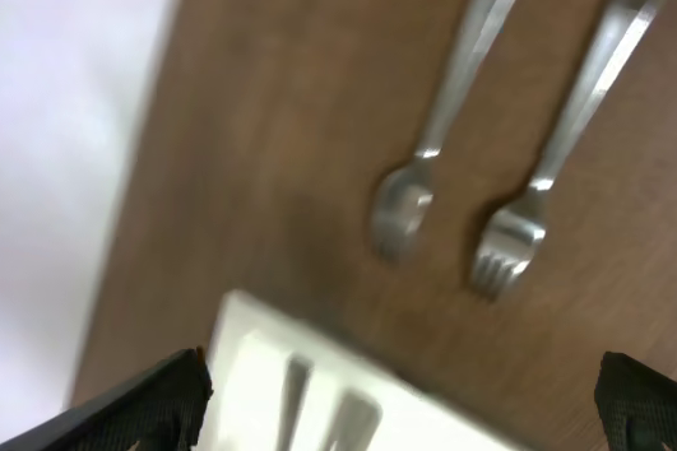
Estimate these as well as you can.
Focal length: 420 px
how far left right up down to get on the thin metal handle @ (x=445, y=106)
Reply in plain English.
That's 0.026 metres right and 0.032 metres up.
From the tips of the fingers, how far is it to the thin metal utensil @ (x=513, y=236)? Reply in plain English.
Looks like 0.155 metres.
Please tell me the depth of the thin metal handle @ (x=445, y=106) as seen from the camera. Reply in plain English.
About 0.235 metres.
